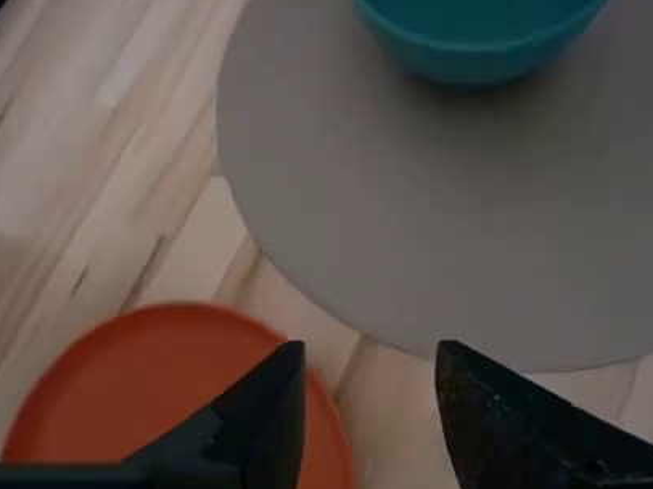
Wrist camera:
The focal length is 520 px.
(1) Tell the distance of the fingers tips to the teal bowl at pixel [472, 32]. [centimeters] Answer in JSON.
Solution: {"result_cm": 29.6}
